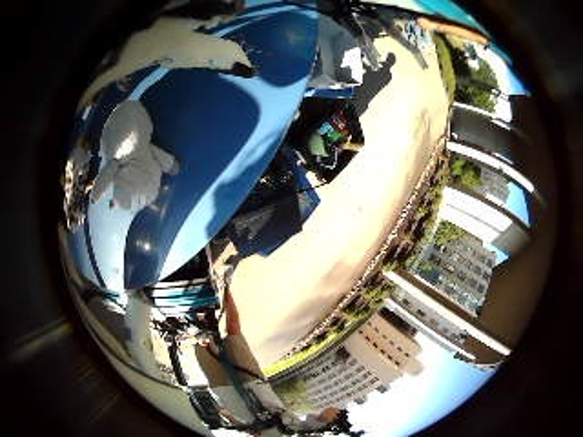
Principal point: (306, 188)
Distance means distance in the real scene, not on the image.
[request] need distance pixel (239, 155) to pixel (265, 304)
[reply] about 2.16 meters
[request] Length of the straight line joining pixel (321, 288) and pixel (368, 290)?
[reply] about 2.97 meters
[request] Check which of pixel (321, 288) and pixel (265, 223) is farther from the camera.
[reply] pixel (321, 288)
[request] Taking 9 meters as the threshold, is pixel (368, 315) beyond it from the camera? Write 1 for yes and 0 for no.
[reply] 0
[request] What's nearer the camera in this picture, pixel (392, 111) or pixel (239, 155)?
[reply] pixel (239, 155)
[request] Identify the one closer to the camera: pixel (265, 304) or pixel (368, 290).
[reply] pixel (265, 304)
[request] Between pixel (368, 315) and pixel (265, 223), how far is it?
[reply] about 6.96 meters
